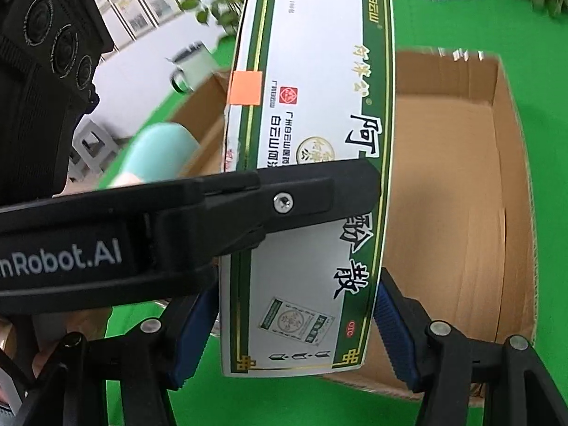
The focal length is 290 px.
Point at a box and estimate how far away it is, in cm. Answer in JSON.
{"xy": [316, 133], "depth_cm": 9.6}
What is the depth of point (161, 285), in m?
0.050
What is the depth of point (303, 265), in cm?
10.0
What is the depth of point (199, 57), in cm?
51.7
